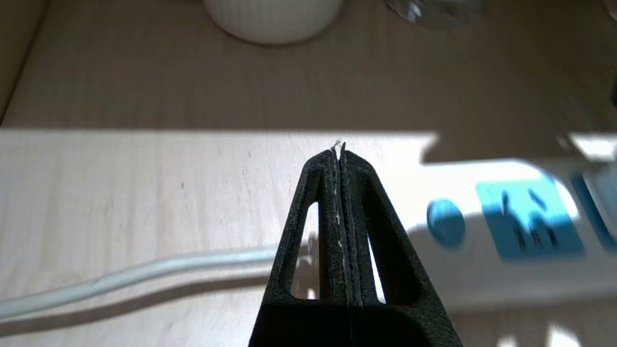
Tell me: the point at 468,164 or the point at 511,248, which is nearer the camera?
The point at 511,248 is in front.
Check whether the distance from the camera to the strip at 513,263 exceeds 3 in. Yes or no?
Yes.
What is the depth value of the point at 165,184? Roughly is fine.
The camera is 9 in from the point at 165,184.
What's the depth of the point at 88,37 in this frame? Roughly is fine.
About 11 in from the camera.
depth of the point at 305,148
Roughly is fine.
It's about 10 in away.
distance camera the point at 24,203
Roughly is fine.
It's 8 in away.
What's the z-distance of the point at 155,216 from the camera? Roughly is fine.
Roughly 9 in from the viewpoint.
